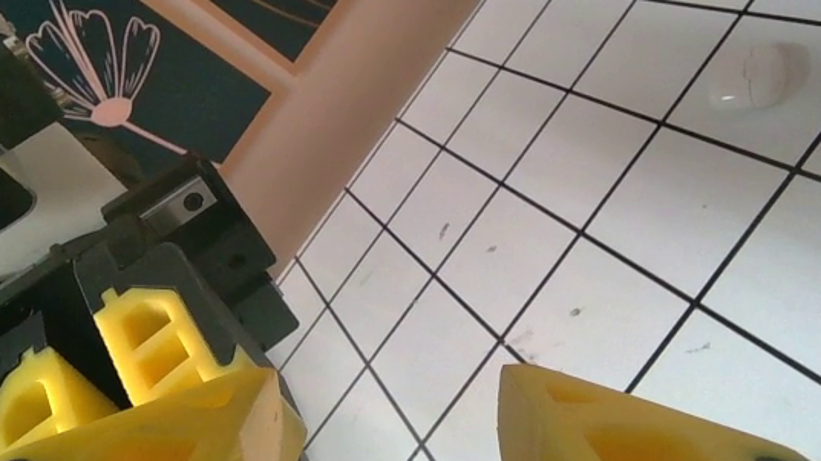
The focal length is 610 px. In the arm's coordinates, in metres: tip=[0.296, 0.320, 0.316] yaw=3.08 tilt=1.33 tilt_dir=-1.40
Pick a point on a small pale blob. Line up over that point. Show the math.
Small pale blob: at (752, 77)
Where the gripper would land: below the image
Gap right in the image ≈ 0.080 m
Gap up in the image ≈ 0.293 m
Image right, in the arm's axes = (cos(yaw), sin(yaw)) = (cos(3.08), sin(3.08)) = (-0.998, 0.062)
Image up, in the arm's axes = (-sin(yaw), cos(yaw)) = (-0.062, -0.998)
Move = gap right · image right + gap up · image up = 0.080 · (-0.998, 0.062) + 0.293 · (-0.062, -0.998) = (-0.098, -0.287) m
Goal = tip + move = (0.296, 0.320) + (-0.098, -0.287) = (0.198, 0.033) m
Distance to move = √((-0.098)² + (-0.287)²) = 0.303 m
Lined up before moving (within 0.02 m)? 0.303 ≥ 0.02, so no
